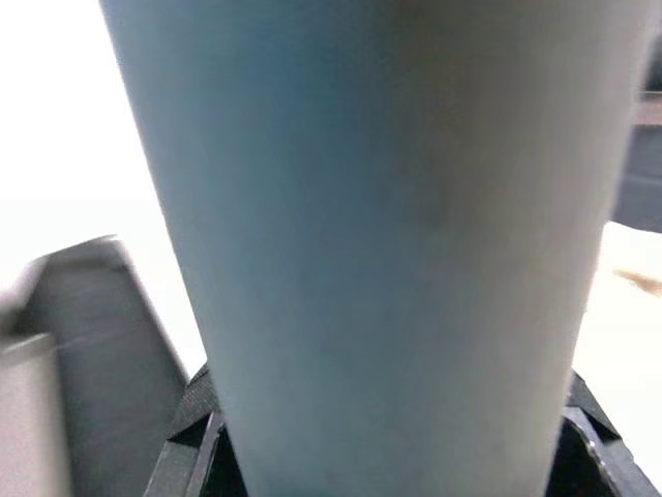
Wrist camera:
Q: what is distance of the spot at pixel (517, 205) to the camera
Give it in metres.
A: About 0.045 metres.
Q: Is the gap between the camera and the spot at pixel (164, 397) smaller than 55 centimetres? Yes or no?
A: Yes.
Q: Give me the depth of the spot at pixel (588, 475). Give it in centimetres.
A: About 6.2 centimetres.
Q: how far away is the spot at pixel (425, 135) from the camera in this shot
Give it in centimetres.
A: About 4.3 centimetres.
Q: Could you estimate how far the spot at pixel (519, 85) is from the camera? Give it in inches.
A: About 1.7 inches.
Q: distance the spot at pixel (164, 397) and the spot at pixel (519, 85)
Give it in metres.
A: About 0.265 metres.
